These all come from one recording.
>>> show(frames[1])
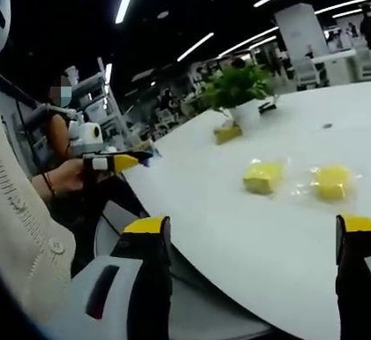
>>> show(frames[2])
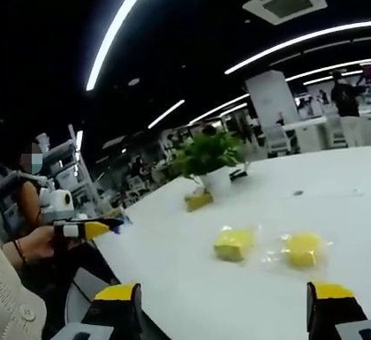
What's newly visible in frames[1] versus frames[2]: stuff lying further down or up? down
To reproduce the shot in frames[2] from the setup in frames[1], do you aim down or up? up
